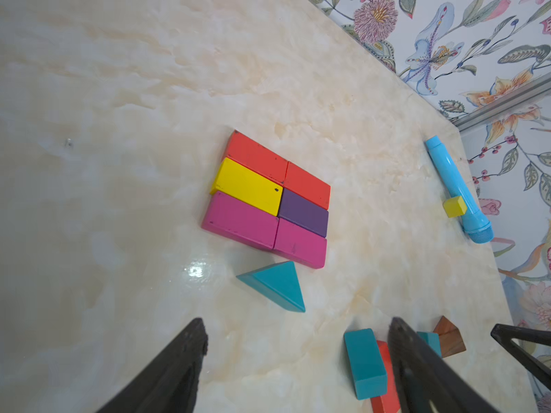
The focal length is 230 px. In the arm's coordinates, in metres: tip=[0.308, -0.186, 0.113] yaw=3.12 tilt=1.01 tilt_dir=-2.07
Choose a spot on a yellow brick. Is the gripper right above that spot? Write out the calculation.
Yellow brick: pixel (238, 181)
Going straight down, the gripper lands at: (215, 317)
Error right in the image ~ 0.001 m
Error up in the image ~ 0.100 m
Image right, in the arm's axes = (cos(yaw), sin(yaw)) = (cos(3.12), sin(3.12)) = (-1.000, 0.022)
Image up, in the arm's axes = (-sin(yaw), cos(yaw)) = (-0.022, -1.000)
Move = error right * image right + error up * image up = 0.001 * (-1.000, 0.022) + 0.100 * (-0.022, -1.000) = (-0.003, -0.100) m
Goal = tip + move = (0.308, -0.186) + (-0.003, -0.100) = (0.305, -0.286) m
Distance to move = sqrt((-0.003)**2 + (-0.100)**2) = 0.100 m
Lined up (within 0.02 m)? 0.100 >= 0.02, so no
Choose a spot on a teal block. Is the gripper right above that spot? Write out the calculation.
Teal block: pixel (367, 364)
Going straight down, the gripper lands at: (215, 317)
Error right in the image ~ 0.134 m
Error up in the image ~ -0.040 m
Image right, in the arm's axes = (cos(yaw), sin(yaw)) = (cos(3.12), sin(3.12)) = (-1.000, 0.022)
Image up, in the arm's axes = (-sin(yaw), cos(yaw)) = (-0.022, -1.000)
Move = error right * image right + error up * image up = 0.134 * (-1.000, 0.022) + (-0.040) * (-0.022, -1.000) = (-0.133, 0.043) m
Goal = tip + move = (0.308, -0.186) + (-0.133, 0.043) = (0.175, -0.143) m
Distance to move = sqrt((-0.133)**2 + 0.043**2) = 0.140 m
Lined up (within 0.02 m)? 0.140 >= 0.02, so no
